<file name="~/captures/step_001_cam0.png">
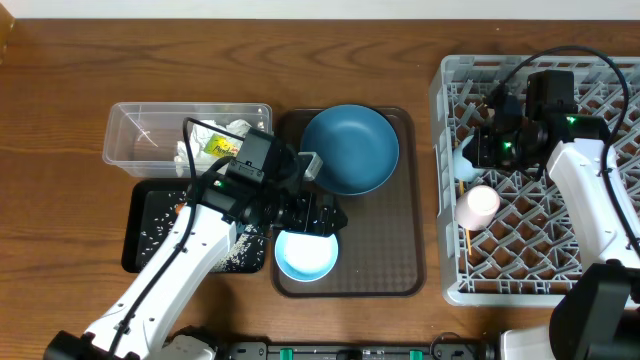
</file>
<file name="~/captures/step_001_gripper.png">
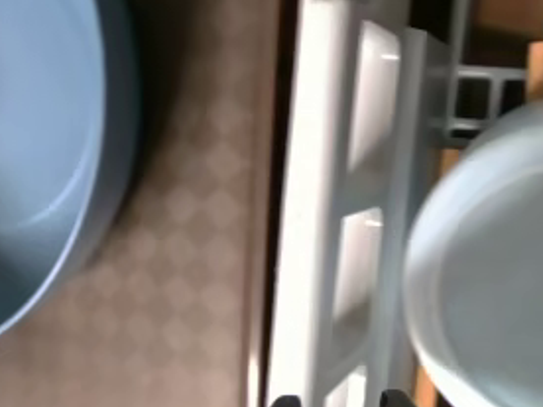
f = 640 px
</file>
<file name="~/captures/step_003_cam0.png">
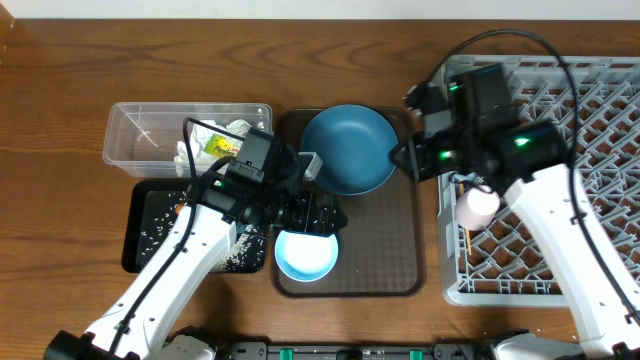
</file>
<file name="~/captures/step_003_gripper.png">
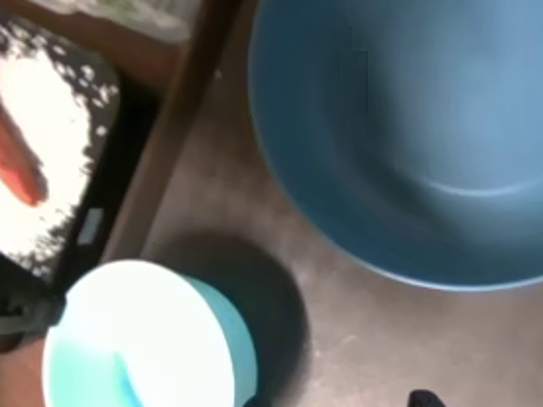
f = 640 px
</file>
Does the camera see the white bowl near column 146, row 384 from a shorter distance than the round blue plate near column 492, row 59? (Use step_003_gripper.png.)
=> no
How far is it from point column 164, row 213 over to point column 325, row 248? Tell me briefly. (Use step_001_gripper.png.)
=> About 5.5 in.
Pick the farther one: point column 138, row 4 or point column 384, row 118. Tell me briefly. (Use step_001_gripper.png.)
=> The more distant is point column 138, row 4.
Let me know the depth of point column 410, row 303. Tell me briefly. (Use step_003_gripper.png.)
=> That's 12.2 in.
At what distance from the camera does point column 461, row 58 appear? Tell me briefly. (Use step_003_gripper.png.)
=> Roughly 11.9 in from the viewpoint.
